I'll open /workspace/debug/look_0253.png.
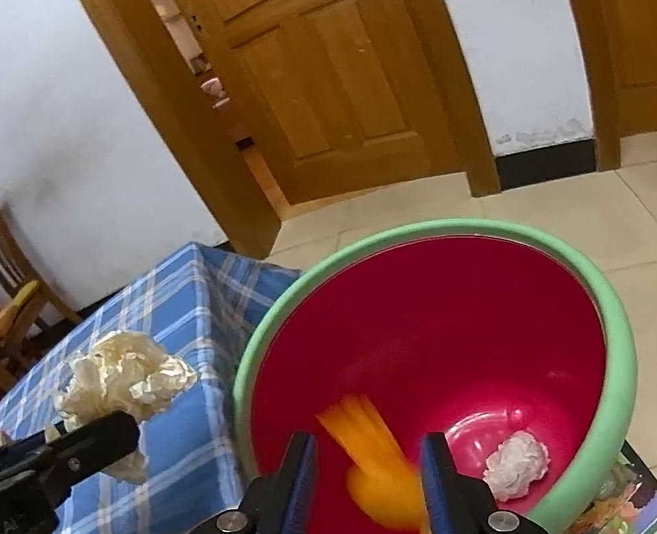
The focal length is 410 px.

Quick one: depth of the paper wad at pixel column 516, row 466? 31.2 centimetres
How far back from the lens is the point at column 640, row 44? 100.6 centimetres
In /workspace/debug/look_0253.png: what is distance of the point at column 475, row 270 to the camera 29.0 centimetres
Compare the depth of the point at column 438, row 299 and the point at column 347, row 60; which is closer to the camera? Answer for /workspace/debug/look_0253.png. the point at column 438, row 299
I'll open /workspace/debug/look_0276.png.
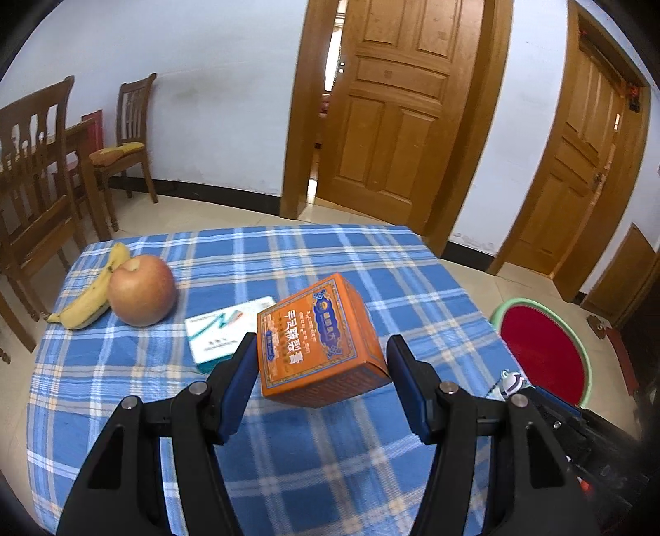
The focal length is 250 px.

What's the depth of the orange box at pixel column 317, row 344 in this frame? 9.7 centimetres
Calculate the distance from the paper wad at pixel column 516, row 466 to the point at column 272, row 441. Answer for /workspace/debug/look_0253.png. 22.3 centimetres
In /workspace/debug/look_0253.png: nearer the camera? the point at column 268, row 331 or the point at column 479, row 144 the point at column 268, row 331
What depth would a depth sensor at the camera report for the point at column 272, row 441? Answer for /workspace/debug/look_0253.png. 26.4 centimetres
